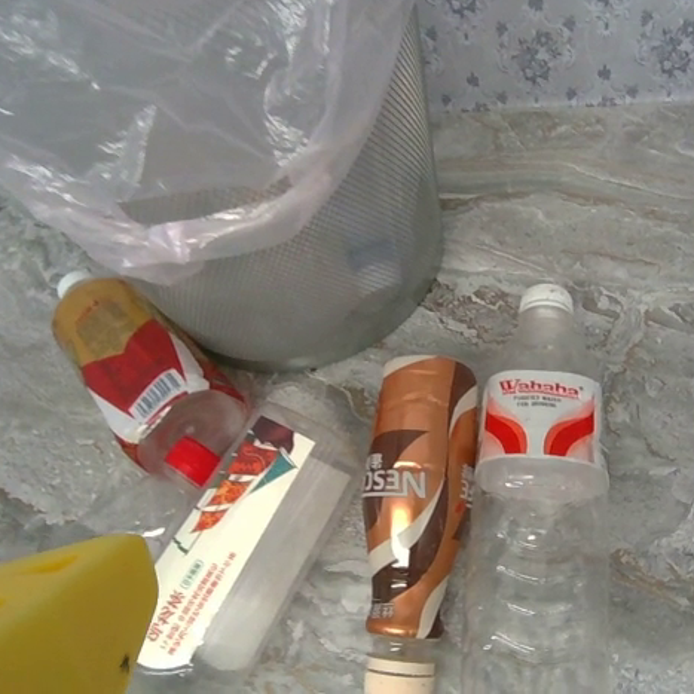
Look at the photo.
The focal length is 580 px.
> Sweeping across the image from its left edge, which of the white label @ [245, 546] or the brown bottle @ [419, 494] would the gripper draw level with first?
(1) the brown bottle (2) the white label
2
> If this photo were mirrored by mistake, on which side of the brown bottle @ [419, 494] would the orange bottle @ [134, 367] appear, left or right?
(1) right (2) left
1
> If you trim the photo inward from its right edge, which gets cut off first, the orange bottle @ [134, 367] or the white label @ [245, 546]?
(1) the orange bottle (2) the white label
2
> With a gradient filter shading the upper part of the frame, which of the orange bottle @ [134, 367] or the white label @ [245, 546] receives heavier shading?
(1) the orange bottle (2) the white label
1
